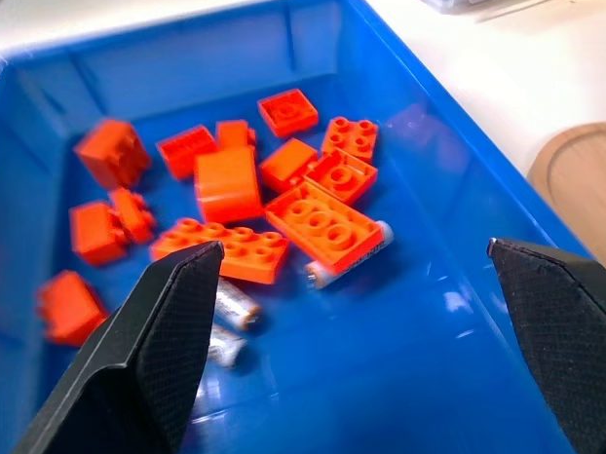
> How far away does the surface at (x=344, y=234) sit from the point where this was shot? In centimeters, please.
18.4cm
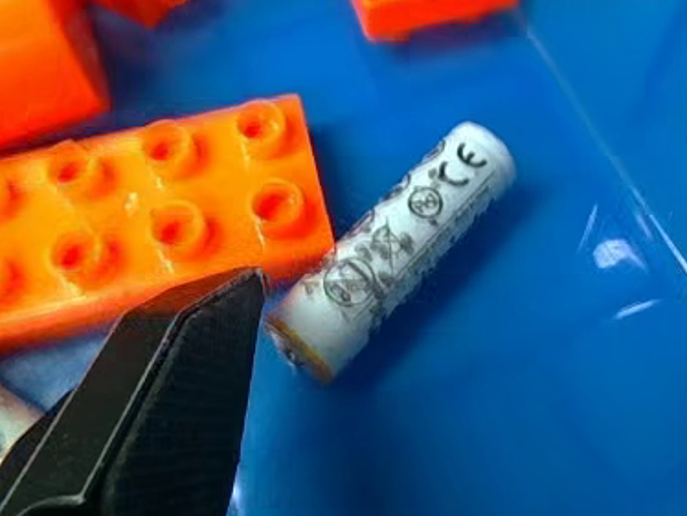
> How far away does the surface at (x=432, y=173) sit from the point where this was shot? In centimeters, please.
11.6cm
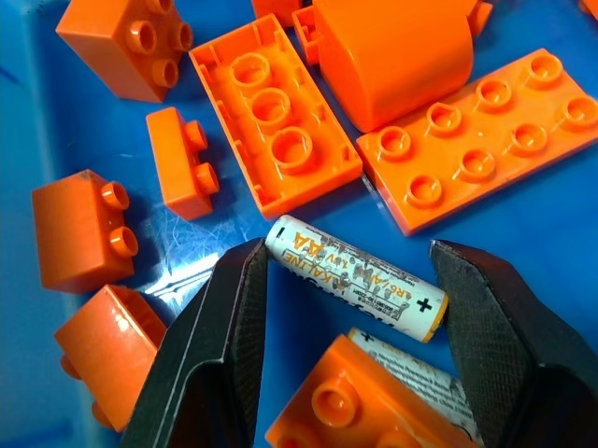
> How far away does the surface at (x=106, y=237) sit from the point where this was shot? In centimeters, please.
10.2cm
